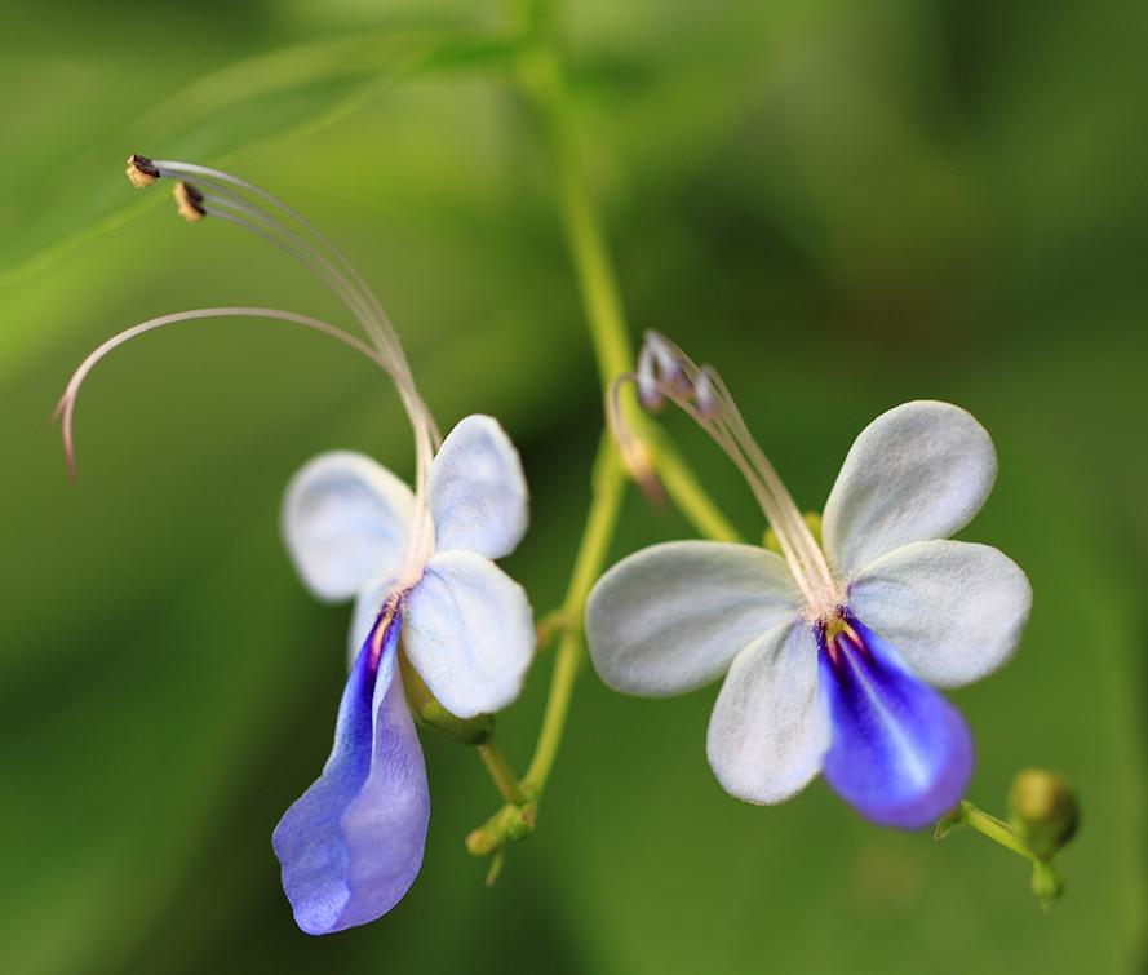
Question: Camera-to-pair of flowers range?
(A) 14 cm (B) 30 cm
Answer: (A) 14 cm

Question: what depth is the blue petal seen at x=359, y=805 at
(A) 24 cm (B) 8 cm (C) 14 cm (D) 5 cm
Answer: (C) 14 cm

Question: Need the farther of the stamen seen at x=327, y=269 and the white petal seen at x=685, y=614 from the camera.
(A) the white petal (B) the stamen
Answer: (B) the stamen

